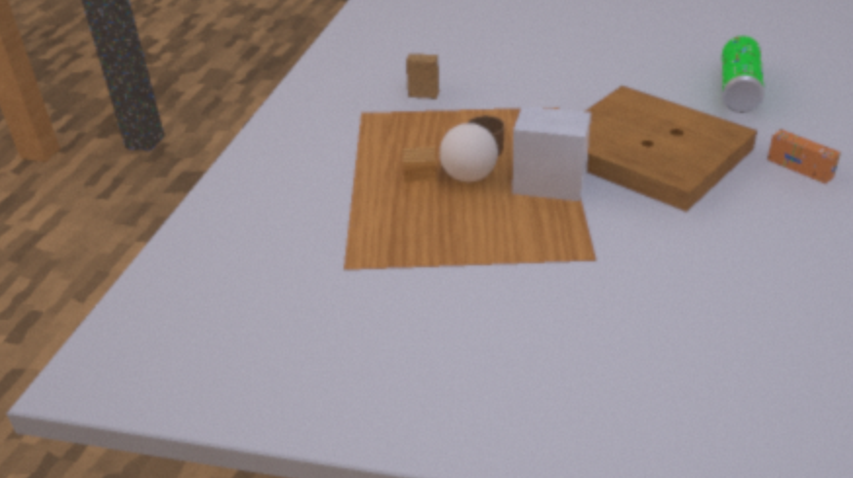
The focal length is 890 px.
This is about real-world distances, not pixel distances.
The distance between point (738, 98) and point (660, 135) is 16 cm.
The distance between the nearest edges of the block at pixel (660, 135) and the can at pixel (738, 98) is 6 cm.
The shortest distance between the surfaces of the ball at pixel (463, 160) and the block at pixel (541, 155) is 2 cm.
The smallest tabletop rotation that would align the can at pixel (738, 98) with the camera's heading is 16 deg.
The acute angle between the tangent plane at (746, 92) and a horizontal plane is 89 deg.
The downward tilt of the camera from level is 37 deg.
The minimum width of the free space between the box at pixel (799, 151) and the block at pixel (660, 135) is 2 cm.
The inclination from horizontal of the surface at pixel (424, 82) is 89 deg.
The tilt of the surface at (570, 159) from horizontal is 90 deg.
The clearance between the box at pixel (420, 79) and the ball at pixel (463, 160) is 17 cm.
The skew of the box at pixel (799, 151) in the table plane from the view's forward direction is 41 deg.
